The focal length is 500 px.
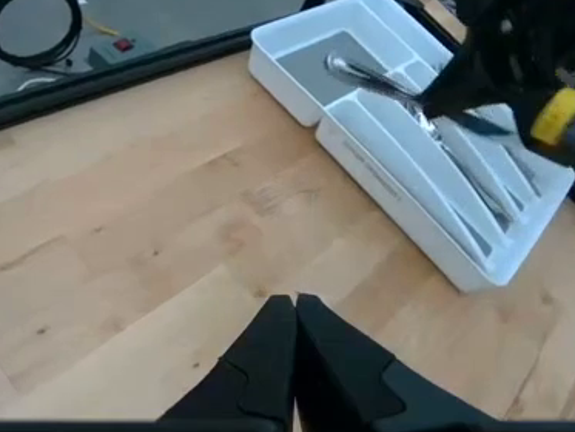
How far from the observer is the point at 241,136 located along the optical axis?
1.769ft

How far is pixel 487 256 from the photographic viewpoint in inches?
23.45

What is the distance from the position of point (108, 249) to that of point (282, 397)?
37.3 cm

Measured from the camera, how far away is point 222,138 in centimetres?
52.7

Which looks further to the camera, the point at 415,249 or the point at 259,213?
the point at 415,249

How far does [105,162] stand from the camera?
0.449 meters

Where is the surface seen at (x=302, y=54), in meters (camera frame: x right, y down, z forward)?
(0.019, -0.209, 0.660)

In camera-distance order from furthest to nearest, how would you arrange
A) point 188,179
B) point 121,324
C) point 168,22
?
point 168,22 > point 188,179 > point 121,324

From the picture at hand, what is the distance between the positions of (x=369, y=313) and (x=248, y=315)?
126 mm

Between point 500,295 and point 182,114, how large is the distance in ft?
1.332

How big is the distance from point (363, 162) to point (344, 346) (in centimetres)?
48.2

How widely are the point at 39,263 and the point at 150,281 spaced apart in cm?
8.7

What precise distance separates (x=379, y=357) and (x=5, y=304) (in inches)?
13.87

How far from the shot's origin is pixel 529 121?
31.4 centimetres

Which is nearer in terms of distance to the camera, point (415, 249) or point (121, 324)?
point (121, 324)

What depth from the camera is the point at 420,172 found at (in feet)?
1.900

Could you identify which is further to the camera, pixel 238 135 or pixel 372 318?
pixel 238 135

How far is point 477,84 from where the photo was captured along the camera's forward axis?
369mm

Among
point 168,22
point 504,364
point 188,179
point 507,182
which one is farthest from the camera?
point 168,22

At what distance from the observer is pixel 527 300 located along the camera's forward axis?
0.597 metres

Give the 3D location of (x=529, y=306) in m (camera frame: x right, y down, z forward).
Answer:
(0.278, 0.105, 0.593)

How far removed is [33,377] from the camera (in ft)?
1.082

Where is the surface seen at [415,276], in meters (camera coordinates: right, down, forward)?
(0.134, 0.065, 0.538)
